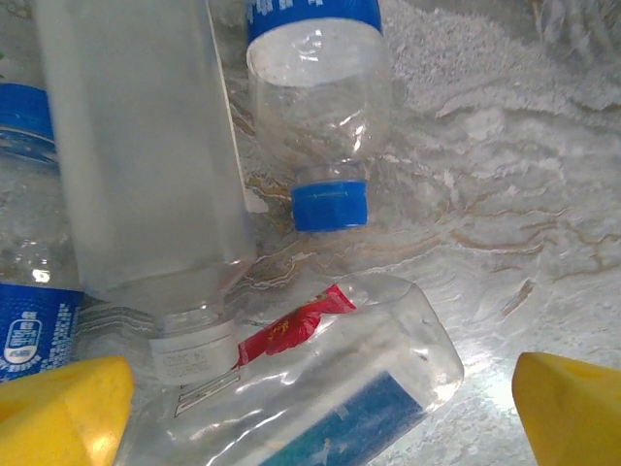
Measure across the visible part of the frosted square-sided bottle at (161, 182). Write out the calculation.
Real size ≈ 5.6 cm
Edge pixels: (67, 200), (239, 168)
Size in pixels = sqrt((239 - 67)^2 + (200 - 168)^2) = 175 px
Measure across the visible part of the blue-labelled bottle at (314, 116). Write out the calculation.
Real size ≈ 5.1 cm
Edge pixels: (254, 116), (388, 116)
Size in pixels = 388 - 254 = 134 px
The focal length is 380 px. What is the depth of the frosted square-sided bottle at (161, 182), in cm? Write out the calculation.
Distance from the camera = focal length * real size / size in pixels = 380 * 5.6 / 175 = 12.2 cm
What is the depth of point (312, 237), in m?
0.180
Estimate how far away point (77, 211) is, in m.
0.121
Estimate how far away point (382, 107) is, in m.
0.142
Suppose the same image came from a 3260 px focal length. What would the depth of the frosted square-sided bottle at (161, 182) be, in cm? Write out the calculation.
Distance from the camera = focal length * real size / size in pixels = 3260 * 5.6 / 175 = 104.3 cm
